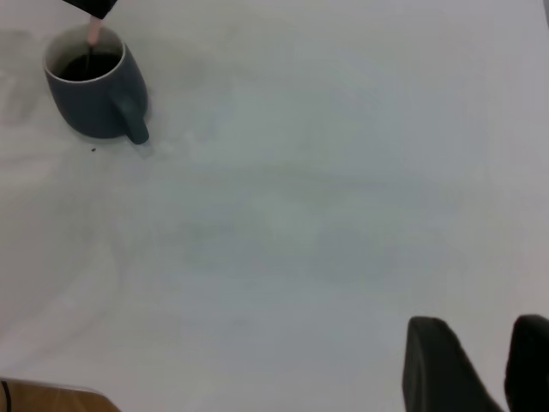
Do you think the point at <57, 261> or the point at <419, 97> is closer to the camera?
Answer:
point at <57, 261>
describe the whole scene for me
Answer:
A mostly bare, pale surface fills the view, with a dark blue-grey mug of dark liquid near the upper left. Something pinkish with a black part above it reaches into the mug. Two black gripper fingers show at the lower right, and a bit of brown is visible at the bottom left corner.
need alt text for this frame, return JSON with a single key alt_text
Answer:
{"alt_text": "Wrist camera view of a dark mug holding dark liquid on a pale tabletop, with black gripper fingers at the lower right"}
Nearer to camera: the point at <427, 398>, or the cup located at <89, 98>?
Answer:
point at <427, 398>
Work out how much farther the point at <75, 129> lies from the camera than the point at <504, 342> does. (in centimetres) No need to be exact. Digits only.
Answer:
10
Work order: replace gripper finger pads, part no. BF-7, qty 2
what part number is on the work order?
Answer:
The part number is BF-7.
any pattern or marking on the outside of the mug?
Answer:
No, it looks plain
Which one's further back, the point at <429, 244> or the point at <521, 19>?
Answer:
point at <521, 19>
